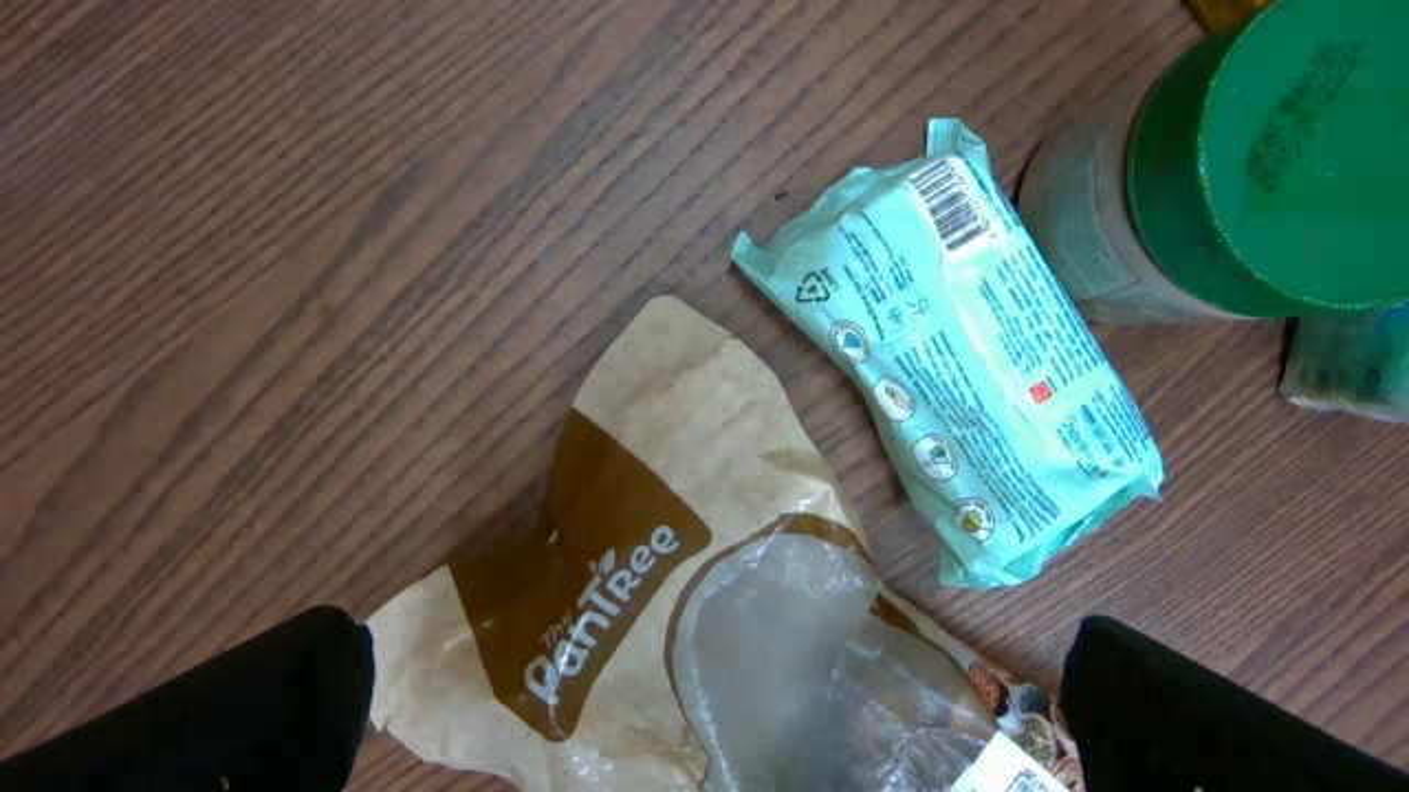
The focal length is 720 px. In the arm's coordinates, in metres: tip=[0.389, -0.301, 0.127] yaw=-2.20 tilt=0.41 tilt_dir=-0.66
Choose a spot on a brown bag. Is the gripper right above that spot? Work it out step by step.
Brown bag: pixel (641, 575)
Spot straight below the gripper: (697, 505)
Gap right in the picture ≈ -0.015 m
Gap up in the picture ≈ -0.018 m
Picture right, in the arm's axes = (cos(yaw), sin(yaw)) = (cos(-2.20), sin(-2.20)) = (-0.589, -0.808)
Picture up, in the arm's axes = (-sin(yaw), cos(yaw)) = (0.808, -0.589)
Move = gap right × picture right + gap up × picture up = -0.015 × (-0.589, -0.808) + (-0.018) × (0.808, -0.589) = (-0.006, 0.023) m
Target = tip + move = (0.389, -0.301) + (-0.006, 0.023) = (0.383, -0.278) m
Length of the move = √((-0.006)² + 0.023²) = 0.024 m
Lined up (within 0.02 m)? 0.024 ≥ 0.02, so no
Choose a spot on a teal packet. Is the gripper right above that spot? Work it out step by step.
Teal packet: pixel (947, 364)
Spot straight below the gripper: (697, 505)
Gap right in the picture ≈ 0.069 m
Gap up in the picture ≈ 0.040 m
Picture right, in the arm's axes = (cos(yaw), sin(yaw)) = (cos(-2.20), sin(-2.20)) = (-0.589, -0.808)
Picture up, in the arm's axes = (-sin(yaw), cos(yaw)) = (0.808, -0.589)
Move = gap right × picture right + gap up × picture up = 0.069 × (-0.589, -0.808) + 0.040 × (0.808, -0.589) = (-0.008, -0.079) m
Target = tip + move = (0.389, -0.301) + (-0.008, -0.079) = (0.381, -0.380) m
Length of the move = √((-0.008)² + (-0.079)²) = 0.079 m
Lined up (within 0.02 m)? 0.079 ≥ 0.02, so no
